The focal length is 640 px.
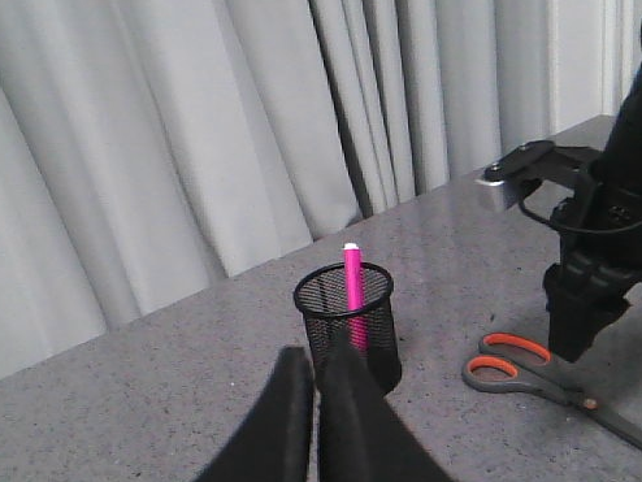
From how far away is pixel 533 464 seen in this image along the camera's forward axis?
48.7cm

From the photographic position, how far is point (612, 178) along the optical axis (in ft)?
1.304

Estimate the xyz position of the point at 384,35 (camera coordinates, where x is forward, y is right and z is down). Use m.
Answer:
(0.868, 0.086, -0.282)

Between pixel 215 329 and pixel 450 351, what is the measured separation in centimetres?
26.2

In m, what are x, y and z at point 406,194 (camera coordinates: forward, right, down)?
(0.977, 0.130, -0.072)

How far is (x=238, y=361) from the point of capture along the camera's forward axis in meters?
0.662

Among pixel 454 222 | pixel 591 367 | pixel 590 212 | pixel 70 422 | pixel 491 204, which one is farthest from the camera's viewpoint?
pixel 454 222

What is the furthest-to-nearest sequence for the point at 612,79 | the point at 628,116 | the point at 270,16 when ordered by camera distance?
the point at 612,79
the point at 270,16
the point at 628,116

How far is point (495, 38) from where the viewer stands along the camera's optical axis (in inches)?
38.52

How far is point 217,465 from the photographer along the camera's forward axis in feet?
0.249

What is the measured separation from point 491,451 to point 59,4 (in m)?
0.550

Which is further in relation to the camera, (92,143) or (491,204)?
(92,143)

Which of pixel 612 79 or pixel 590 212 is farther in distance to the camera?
pixel 612 79

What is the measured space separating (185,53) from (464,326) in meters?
0.419

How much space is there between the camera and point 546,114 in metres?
1.071

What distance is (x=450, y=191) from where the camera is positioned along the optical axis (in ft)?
3.134

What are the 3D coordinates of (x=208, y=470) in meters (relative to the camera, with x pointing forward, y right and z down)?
(0.075, -0.013, 0.026)

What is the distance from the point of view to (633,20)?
108.6 centimetres

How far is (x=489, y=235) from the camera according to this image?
81.2 cm

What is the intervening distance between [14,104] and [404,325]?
453 mm

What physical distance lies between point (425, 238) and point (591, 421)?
14.23 inches

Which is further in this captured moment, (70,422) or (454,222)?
(454,222)

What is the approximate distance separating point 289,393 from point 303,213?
807mm
